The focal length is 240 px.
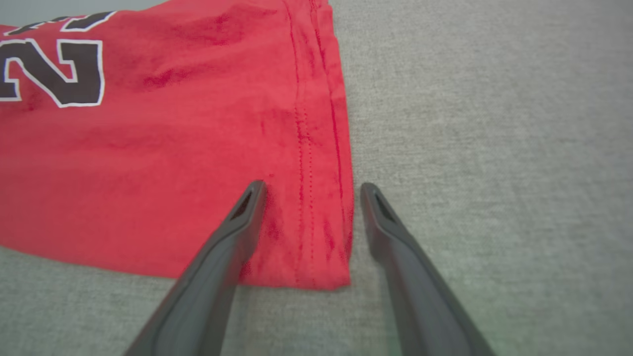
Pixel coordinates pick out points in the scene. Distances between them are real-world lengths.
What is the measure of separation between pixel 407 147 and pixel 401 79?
1.79 inches

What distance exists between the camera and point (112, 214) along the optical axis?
0.354 ft

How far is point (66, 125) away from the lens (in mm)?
139

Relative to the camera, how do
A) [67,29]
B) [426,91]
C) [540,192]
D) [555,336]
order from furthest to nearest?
[67,29] → [426,91] → [540,192] → [555,336]

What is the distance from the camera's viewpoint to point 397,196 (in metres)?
0.095

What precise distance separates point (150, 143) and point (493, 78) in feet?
0.590

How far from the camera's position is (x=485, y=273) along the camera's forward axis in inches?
3.09

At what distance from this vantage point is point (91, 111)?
0.143 metres

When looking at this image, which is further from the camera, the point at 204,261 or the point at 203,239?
the point at 203,239

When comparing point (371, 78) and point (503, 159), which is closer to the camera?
point (503, 159)

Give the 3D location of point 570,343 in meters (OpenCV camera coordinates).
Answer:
(0.077, 0.050, 0.066)

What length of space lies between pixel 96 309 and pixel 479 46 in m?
0.225

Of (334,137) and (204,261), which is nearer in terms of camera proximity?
(204,261)

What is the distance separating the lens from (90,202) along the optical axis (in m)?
0.111

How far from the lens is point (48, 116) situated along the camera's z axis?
0.471ft

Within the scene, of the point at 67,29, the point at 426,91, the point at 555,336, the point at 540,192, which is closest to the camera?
the point at 555,336

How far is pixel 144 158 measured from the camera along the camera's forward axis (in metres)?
0.121

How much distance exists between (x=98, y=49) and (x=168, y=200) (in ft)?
0.398

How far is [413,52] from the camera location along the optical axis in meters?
0.140

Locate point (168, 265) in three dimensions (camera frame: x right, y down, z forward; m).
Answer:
(-0.058, 0.035, 0.095)

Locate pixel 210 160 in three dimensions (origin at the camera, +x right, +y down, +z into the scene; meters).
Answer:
(-0.049, -0.007, 0.115)

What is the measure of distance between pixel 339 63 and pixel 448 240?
10.7cm

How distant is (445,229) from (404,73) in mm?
86
